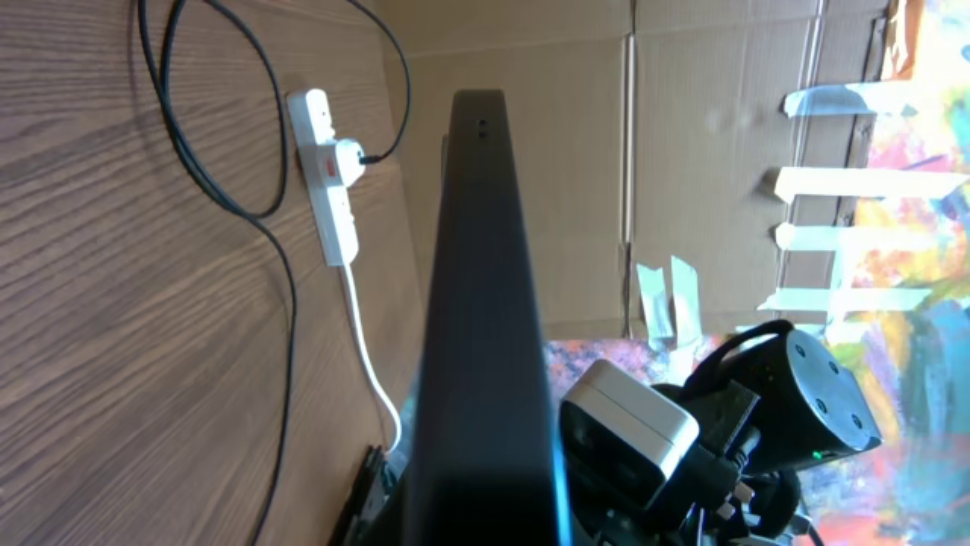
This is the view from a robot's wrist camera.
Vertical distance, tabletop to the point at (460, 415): 26 centimeters.
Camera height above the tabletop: 27 centimeters.
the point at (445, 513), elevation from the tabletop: 26 centimeters.
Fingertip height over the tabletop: 25 centimeters.
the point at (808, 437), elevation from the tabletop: 38 centimeters.
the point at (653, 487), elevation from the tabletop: 30 centimeters.
